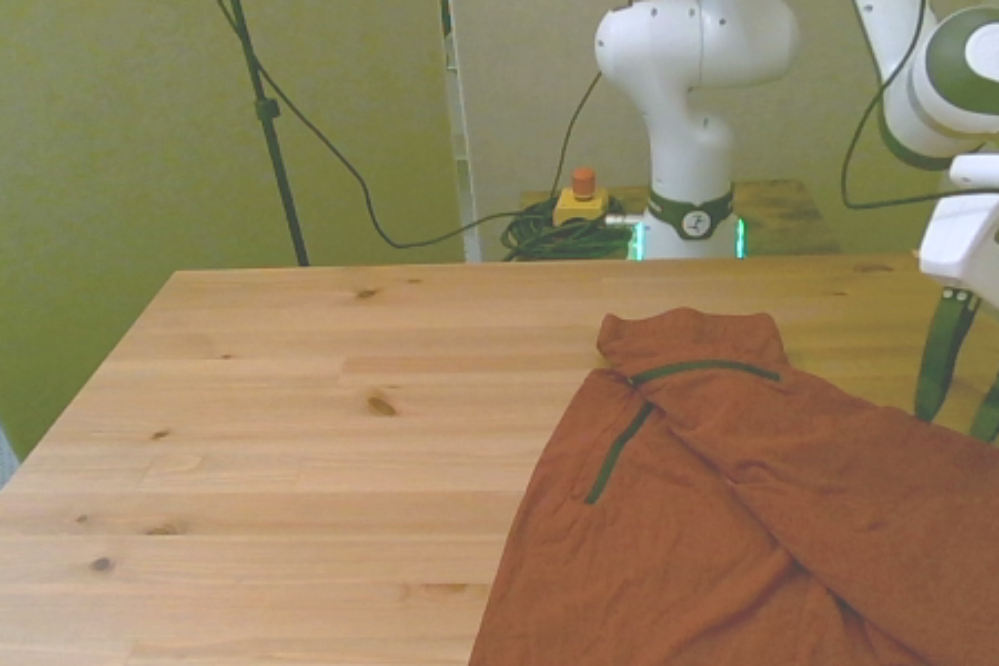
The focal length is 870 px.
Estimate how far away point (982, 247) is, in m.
0.63
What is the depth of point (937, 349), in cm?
65.3
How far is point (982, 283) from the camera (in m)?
0.64
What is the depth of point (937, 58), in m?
0.67
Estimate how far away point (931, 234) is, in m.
0.64
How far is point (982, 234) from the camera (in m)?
0.63
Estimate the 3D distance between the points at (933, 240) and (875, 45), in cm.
25.6
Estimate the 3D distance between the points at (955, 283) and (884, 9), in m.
0.29
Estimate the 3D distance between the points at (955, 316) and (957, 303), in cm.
1.0
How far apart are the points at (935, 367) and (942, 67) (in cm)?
23.0
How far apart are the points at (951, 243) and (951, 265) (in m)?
0.02
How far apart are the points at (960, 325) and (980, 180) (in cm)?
10.8
